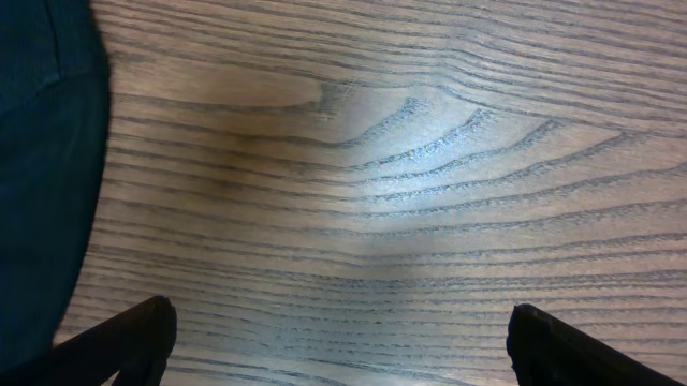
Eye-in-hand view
<question>Looking at the gripper, is the black fabric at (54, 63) off to its left or its right?
Options: left | right</question>
<answer>left</answer>
<question>Is the black fabric still farther away than 50mm along the line the tool tip is pointing?
Options: Yes | No</question>
<answer>Yes</answer>
<question>Per the end effector's camera, does it need to go up or down to point at the black fabric?
Options: up | down</question>
<answer>up</answer>
